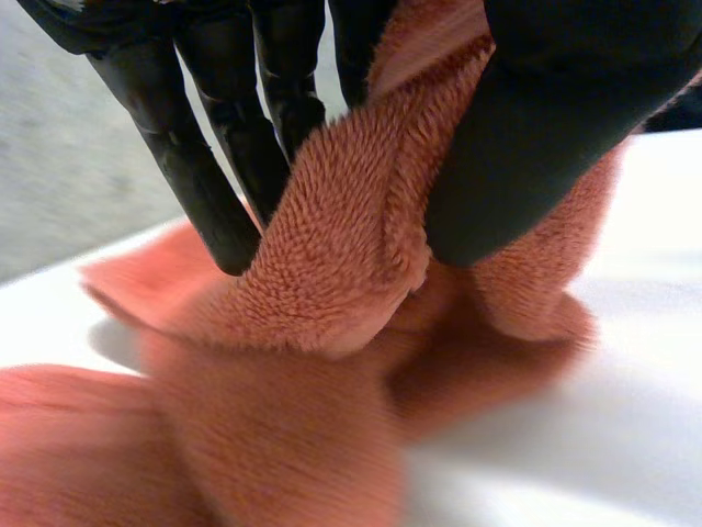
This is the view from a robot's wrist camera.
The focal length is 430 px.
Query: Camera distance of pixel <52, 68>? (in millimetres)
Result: Around 526 millimetres.
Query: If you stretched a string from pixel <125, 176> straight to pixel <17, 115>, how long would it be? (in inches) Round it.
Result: Around 5 inches.
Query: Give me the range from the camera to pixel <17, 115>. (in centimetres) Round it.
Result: Around 50 centimetres.
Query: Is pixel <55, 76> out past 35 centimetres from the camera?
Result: Yes.
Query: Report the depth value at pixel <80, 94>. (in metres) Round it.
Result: Around 0.55 metres.
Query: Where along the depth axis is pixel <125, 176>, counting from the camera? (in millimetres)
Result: Around 606 millimetres.
